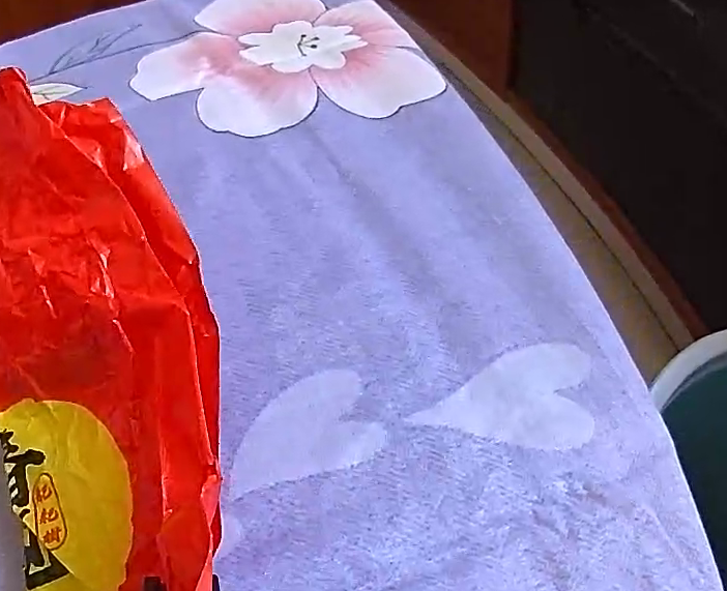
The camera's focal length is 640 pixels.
Camera-to-spot at <445, 448> range? Seen from the camera, the spot at <445, 448> lies at a depth of 17.3 cm.
Which one is closer up, the spot at <143, 570> or the spot at <106, 141>? Of the spot at <143, 570> and the spot at <106, 141>, the camera is closer to the spot at <143, 570>.
Determine whether the spot at <1, 522> or the spot at <669, 410> is closer to the camera. Out of the spot at <1, 522> and the spot at <669, 410>, closest to the camera is the spot at <1, 522>.
Tell me how much more distant the spot at <97, 23> is than the spot at <106, 309>. The spot at <97, 23> is farther from the camera than the spot at <106, 309> by 22.3 cm.
